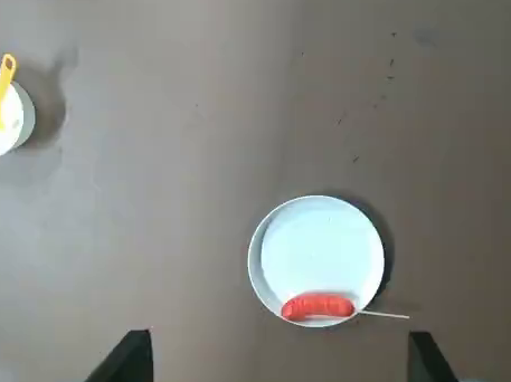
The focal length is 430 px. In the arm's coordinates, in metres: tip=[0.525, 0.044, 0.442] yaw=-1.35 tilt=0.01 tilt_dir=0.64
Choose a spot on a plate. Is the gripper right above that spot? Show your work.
Plate: pixel (316, 244)
Spot straight below the gripper: (303, 191)
Gap right in the picture ≈ 0.018 m
Gap up in the picture ≈ -0.073 m
Picture right, in the arm's axes = (cos(yaw), sin(yaw)) = (cos(-1.35), sin(-1.35)) = (0.219, -0.976)
Picture up, in the arm's axes = (-sin(yaw), cos(yaw)) = (0.976, 0.219)
Move = gap right × picture right + gap up × picture up = 0.018 × (0.219, -0.976) + (-0.073) × (0.976, 0.219) = (-0.067, -0.034) m
New position = tip + move = (0.525, 0.044) + (-0.067, -0.034) = (0.458, 0.010) m
Length of the move = √((-0.067)² + (-0.034)²) = 0.075 m
Lined up (within 0.02 m)? 0.075 ≥ 0.02, so no
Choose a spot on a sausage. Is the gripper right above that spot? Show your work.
Sausage: pixel (316, 304)
Spot straight below the gripper: (303, 191)
Gap right in the picture ≈ 0.016 m
Gap up in the picture ≈ -0.150 m
Picture right, in the arm's axes = (cos(yaw), sin(yaw)) = (cos(-1.35), sin(-1.35)) = (0.219, -0.976)
Picture up, in the arm's axes = (-sin(yaw), cos(yaw)) = (0.976, 0.219)
Move = gap right × picture right + gap up × picture up = 0.016 × (0.219, -0.976) + (-0.150) × (0.976, 0.219) = (-0.143, -0.048) m
New position = tip + move = (0.525, 0.044) + (-0.143, -0.048) = (0.382, -0.004) m
Length of the move = √((-0.143)² + (-0.048)²) = 0.151 m
Lined up (within 0.02 m)? 0.151 ≥ 0.02, so no
